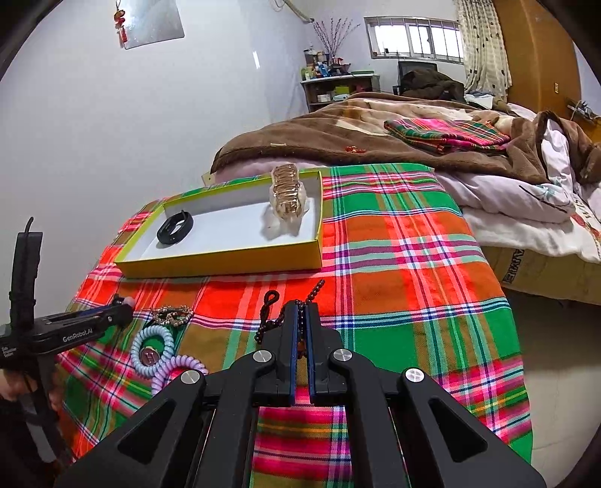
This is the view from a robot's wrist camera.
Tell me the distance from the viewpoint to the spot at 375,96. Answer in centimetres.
Roughly 134.8 centimetres.
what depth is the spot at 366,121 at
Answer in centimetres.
Roughly 71.5 centimetres.
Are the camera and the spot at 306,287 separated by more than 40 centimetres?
No.
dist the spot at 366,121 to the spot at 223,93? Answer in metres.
Roughly 0.986 metres.
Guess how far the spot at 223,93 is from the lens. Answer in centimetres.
Roughly 114.5 centimetres.
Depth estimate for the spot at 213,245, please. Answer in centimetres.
Roughly 27.3 centimetres.
